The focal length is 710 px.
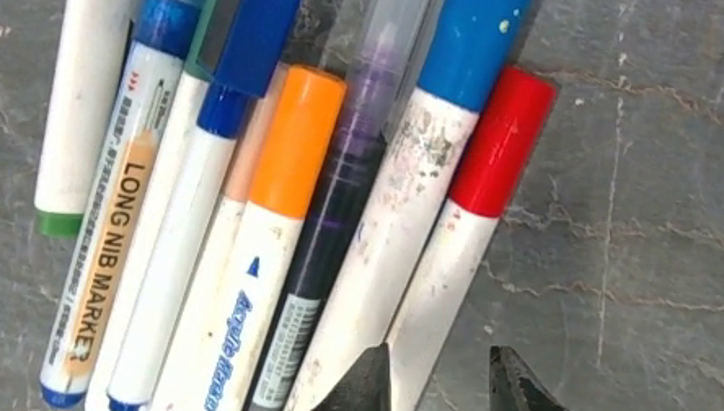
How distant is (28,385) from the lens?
0.630 ft

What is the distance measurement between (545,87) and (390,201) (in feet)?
0.13

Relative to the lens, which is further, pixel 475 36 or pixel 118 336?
pixel 118 336

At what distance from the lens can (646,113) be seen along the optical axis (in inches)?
5.83

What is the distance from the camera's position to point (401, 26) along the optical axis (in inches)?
5.91

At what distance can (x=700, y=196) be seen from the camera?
0.15 m

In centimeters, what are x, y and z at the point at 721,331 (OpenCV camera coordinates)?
(8.3, 2.9, 15.1)

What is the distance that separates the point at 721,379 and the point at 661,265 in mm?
32

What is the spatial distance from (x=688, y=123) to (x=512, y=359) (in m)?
0.07

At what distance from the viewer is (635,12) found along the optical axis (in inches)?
5.73

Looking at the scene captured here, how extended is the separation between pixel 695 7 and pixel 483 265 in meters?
0.07

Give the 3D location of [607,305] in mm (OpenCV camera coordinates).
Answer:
(57, 23, 156)

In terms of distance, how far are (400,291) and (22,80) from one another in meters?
0.10

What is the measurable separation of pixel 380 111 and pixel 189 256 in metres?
0.05

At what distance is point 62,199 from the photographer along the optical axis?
16.8 cm

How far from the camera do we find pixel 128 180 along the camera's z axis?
0.16 m

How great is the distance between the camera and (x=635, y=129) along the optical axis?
0.15 metres

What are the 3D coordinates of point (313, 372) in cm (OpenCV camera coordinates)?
(-1.1, 3.8, 16.0)

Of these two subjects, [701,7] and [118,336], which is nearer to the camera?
[701,7]

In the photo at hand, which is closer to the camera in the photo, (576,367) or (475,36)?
(475,36)

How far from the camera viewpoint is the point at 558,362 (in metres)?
0.16
